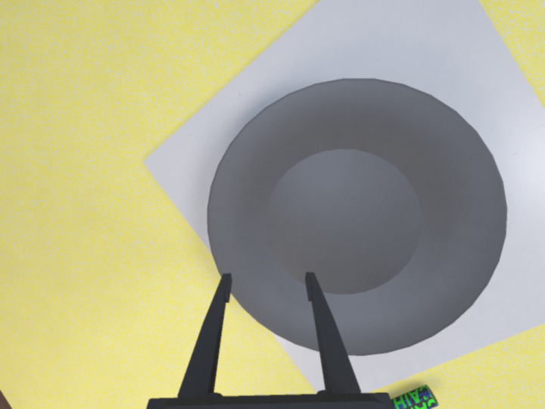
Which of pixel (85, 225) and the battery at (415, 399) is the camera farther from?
pixel (85, 225)
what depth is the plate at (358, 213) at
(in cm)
23.4
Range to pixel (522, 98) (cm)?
19.7
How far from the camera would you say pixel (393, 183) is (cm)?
22.3
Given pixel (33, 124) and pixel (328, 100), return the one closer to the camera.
pixel (328, 100)
